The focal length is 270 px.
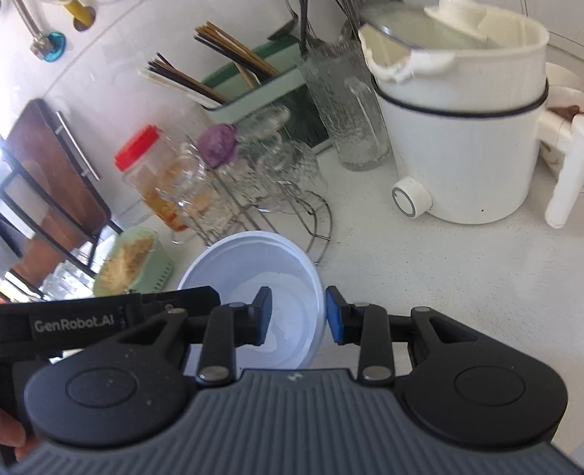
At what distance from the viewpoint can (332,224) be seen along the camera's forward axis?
313mm

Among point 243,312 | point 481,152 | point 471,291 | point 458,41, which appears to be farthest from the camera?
point 471,291

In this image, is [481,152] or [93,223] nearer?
[481,152]

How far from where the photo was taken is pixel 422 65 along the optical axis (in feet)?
0.417

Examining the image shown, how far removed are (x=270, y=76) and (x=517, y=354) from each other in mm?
378

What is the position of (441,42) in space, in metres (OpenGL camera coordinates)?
(0.096, 0.125, -0.125)

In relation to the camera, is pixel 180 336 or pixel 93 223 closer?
pixel 180 336

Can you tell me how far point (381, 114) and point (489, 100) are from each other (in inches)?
4.98

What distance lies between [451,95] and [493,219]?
5.64 inches

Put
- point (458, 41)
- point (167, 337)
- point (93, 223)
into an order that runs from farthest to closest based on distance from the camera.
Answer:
point (93, 223)
point (458, 41)
point (167, 337)

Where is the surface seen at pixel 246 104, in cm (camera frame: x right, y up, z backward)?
(-5.8, 16.9, -31.9)

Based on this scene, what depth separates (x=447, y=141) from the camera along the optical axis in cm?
16.9

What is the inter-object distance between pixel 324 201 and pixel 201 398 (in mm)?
300

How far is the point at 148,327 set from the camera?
0.252ft

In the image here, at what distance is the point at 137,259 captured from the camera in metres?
0.315

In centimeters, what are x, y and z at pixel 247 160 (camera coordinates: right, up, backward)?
(-4.9, 8.3, -29.0)

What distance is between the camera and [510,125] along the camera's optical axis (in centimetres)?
13.4

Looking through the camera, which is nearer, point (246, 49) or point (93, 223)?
point (246, 49)

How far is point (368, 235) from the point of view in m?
0.284

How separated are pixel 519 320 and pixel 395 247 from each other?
0.468ft

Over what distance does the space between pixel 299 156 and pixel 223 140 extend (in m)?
0.081

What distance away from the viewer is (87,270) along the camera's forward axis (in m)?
0.378

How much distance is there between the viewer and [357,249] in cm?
28.0
